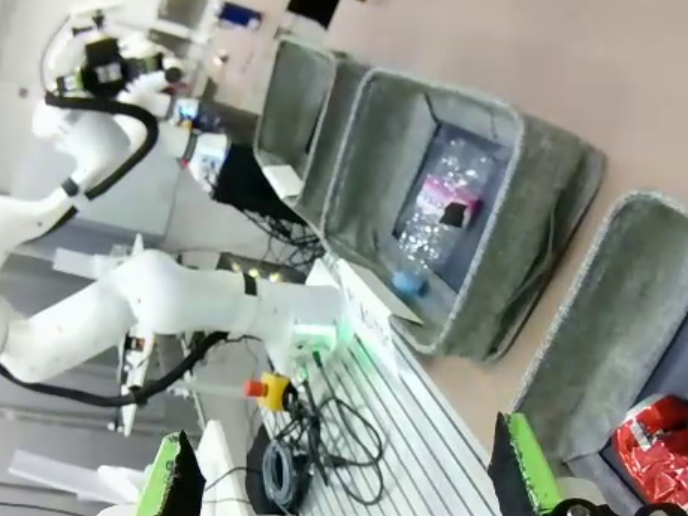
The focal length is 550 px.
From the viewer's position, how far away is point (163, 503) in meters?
0.104

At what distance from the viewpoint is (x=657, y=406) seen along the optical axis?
26.7 cm

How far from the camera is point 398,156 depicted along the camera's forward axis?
27.14 inches

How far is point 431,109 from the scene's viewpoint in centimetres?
65.6

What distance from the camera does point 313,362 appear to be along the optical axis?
94.9 cm

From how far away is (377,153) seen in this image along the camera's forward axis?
0.681 meters
